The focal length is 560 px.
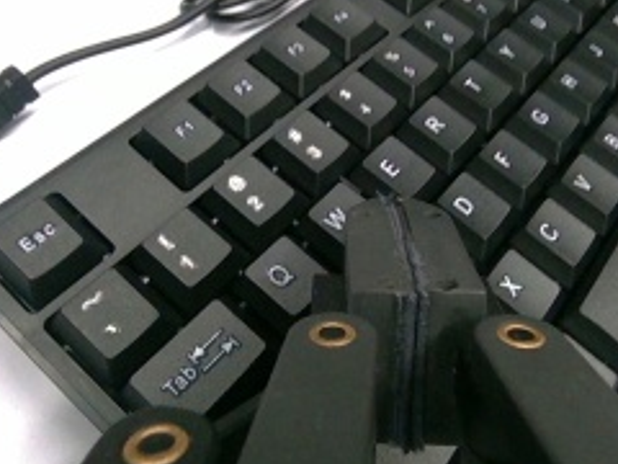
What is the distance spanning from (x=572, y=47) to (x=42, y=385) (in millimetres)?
167

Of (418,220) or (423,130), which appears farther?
(423,130)

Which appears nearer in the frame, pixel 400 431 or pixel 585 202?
pixel 400 431

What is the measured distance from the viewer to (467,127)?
139 millimetres

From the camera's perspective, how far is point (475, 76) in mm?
147

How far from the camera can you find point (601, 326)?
4.66 inches

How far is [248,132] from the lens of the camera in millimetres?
133

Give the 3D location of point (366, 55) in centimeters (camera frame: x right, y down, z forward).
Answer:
(1.6, -4.8, 14.9)

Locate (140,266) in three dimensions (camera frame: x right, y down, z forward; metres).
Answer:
(-0.034, 0.007, 0.116)

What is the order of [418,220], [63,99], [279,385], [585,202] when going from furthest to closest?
[63,99], [585,202], [418,220], [279,385]

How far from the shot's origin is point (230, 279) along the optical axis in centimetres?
11.6

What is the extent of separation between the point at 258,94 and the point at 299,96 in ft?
0.037

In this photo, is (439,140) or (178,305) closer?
(178,305)

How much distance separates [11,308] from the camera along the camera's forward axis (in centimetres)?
11.0

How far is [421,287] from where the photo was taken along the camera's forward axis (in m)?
0.078

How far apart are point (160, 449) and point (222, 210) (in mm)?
68

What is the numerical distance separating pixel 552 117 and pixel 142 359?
11.6 cm

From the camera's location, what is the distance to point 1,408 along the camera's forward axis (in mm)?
117

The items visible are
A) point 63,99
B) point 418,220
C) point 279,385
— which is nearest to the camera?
point 279,385

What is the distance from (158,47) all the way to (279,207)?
79 mm

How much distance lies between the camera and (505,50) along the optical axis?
0.154 m

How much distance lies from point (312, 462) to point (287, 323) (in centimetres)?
6.0

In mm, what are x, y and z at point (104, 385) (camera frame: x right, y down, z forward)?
(-37, 28, 106)
